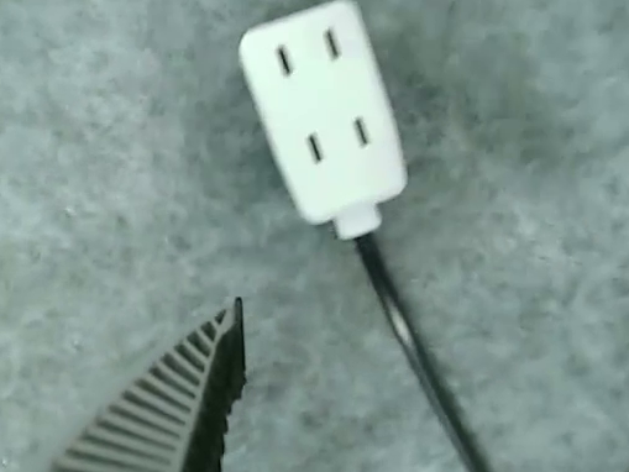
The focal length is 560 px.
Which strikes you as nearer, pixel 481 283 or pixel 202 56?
pixel 202 56

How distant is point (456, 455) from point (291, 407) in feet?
0.169

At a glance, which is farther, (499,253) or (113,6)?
(499,253)

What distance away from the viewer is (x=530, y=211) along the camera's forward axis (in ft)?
0.480

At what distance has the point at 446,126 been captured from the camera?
0.448ft

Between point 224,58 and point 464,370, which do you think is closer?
point 224,58

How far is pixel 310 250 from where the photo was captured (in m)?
0.139

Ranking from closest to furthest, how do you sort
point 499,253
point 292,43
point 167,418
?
point 167,418 < point 292,43 < point 499,253

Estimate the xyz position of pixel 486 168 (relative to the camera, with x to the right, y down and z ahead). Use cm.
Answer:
(4.3, -1.7, 14.1)

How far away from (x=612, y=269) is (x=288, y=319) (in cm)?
8.7

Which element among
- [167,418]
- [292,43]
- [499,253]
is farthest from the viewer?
[499,253]

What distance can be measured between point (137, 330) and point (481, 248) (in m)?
0.090

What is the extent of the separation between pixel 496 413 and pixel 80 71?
5.52 inches

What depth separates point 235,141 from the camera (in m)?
0.129

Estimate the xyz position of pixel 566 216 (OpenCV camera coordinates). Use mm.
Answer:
(65, -5, 148)

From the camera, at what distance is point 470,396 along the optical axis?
16.0 cm

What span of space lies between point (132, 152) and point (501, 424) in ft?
0.408

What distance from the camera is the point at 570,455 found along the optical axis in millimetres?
171

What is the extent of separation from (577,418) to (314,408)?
0.077 metres

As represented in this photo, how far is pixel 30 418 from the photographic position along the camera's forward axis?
0.474ft

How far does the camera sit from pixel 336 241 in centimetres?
14.1

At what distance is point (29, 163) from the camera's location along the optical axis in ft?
0.416

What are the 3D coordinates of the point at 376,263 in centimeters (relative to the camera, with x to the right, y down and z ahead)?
(1.6, 0.7, 14.4)
